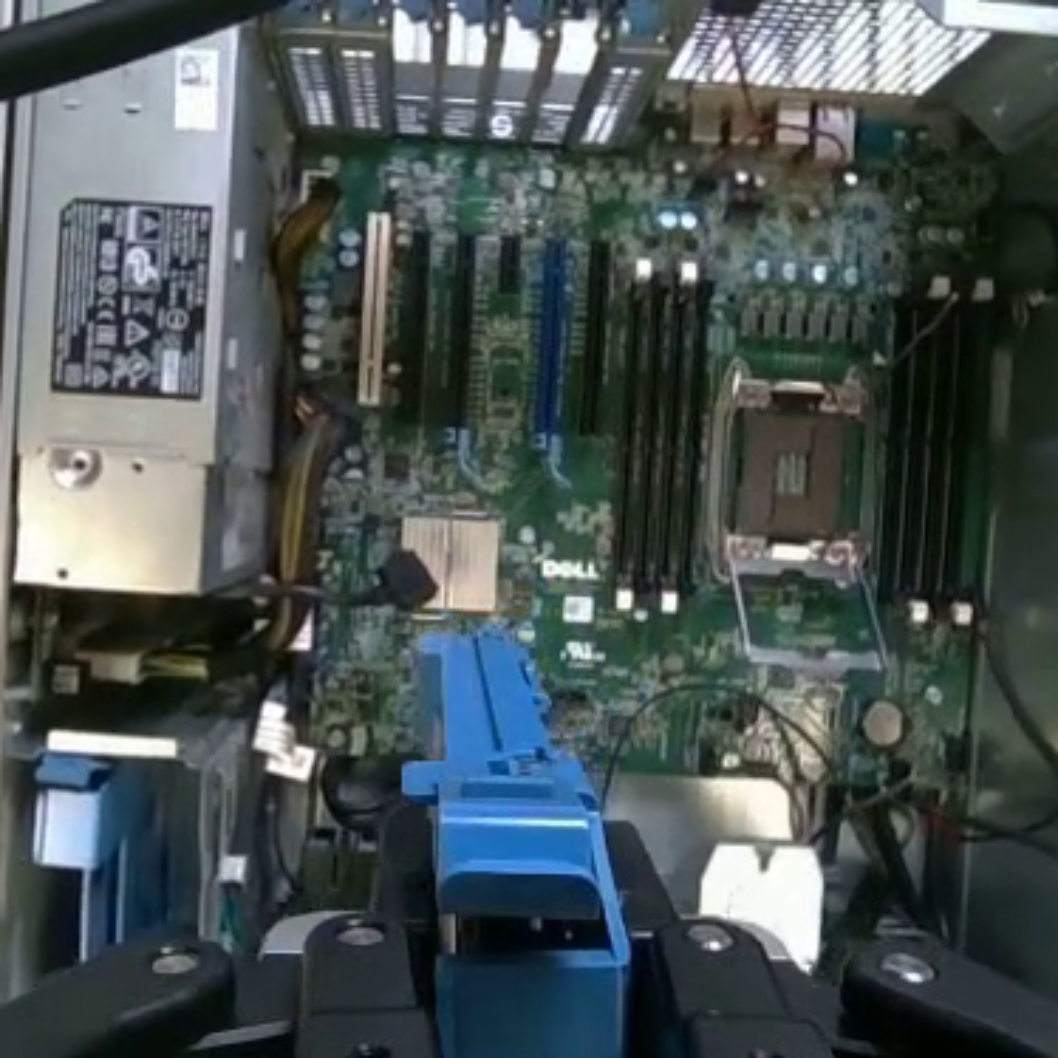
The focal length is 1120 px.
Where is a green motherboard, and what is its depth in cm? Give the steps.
Location: (533, 323)
Edge pixels: (646, 151), (646, 770)
Span in the image = 770 - 151 = 619 px
Physical span: about 29.0 cm
Depth = focal length * physical span / span in the image = 1120 * 29.0 / 619 = 52.5 cm
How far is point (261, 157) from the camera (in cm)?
42.9
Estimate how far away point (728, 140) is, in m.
0.507
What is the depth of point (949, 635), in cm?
52.3
